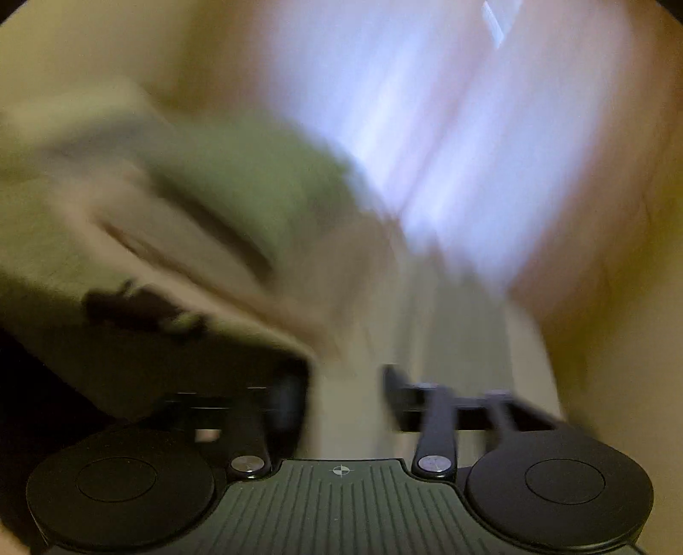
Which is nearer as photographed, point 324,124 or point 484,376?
point 484,376

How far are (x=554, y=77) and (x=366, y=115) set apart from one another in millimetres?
940

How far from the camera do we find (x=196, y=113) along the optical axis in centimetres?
153.9

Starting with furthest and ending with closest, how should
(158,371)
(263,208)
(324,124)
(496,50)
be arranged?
(324,124), (496,50), (263,208), (158,371)

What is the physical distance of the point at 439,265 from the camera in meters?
0.973

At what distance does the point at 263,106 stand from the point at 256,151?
42.81 inches

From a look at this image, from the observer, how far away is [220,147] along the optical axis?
1.875ft

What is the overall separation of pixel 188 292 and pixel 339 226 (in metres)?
0.327

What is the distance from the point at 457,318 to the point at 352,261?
14.14 inches

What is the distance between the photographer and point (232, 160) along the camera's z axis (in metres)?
0.564

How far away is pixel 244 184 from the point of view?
1.818 ft

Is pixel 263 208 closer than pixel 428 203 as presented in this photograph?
Yes

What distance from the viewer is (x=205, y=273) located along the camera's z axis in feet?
1.959

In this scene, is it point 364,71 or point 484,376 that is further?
point 364,71

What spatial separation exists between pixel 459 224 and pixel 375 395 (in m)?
1.211

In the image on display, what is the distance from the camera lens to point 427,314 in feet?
2.441

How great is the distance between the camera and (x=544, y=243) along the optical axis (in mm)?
1306

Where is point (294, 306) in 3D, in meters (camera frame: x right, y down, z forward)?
(-0.066, 0.021, 0.584)

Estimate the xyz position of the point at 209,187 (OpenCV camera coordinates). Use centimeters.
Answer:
(-24.0, -21.5, 56.7)

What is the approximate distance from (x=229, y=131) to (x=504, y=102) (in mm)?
1196

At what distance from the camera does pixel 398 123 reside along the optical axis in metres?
1.278

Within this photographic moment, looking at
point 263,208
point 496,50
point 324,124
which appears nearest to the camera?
point 263,208

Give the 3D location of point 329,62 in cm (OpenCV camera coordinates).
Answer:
(-0.2, -109.9, 118.2)
